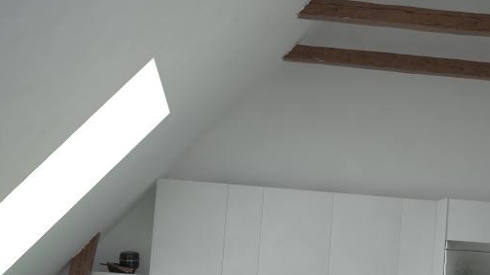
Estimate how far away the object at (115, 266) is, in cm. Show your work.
Edge pixels: (99, 263), (134, 271)
Physical size ≈ 30.8 cm
Size in pixels = √((134 - 99)² + (271 - 263)²) = 36 px
Focal length ≈ 860 px
Distance = focal length · physical size / size in pixels = 860 · 30.8 / 36 = 735.8 cm
